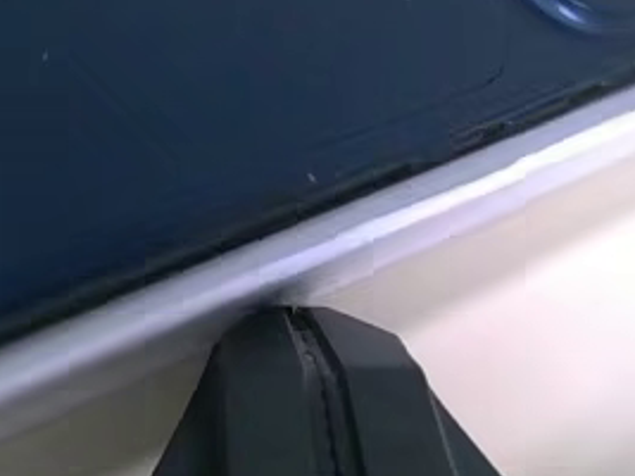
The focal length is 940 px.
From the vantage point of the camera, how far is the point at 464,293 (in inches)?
4.64

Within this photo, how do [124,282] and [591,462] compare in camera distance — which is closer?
[124,282]

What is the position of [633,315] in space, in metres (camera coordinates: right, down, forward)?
(0.041, 0.010, 0.127)

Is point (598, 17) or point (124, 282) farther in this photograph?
point (598, 17)

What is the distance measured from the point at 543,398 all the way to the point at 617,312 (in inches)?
0.71

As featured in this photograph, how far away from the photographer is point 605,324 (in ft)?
0.41

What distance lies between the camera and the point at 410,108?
9.4 centimetres

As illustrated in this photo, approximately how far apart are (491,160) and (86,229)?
0.145ft

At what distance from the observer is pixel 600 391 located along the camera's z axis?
4.71 inches

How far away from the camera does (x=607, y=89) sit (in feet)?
0.36

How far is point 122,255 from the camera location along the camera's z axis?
0.246 ft

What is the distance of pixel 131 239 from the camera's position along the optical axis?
75 millimetres

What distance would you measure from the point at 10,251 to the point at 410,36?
0.153ft

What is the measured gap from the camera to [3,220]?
72 mm

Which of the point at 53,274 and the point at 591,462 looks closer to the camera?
the point at 53,274

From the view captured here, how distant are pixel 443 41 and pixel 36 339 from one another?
5.2cm

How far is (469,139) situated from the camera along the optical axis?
97mm

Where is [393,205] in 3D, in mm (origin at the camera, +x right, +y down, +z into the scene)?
(7, -3, 91)

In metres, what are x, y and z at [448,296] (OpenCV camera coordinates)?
(0.016, 0.007, 0.117)
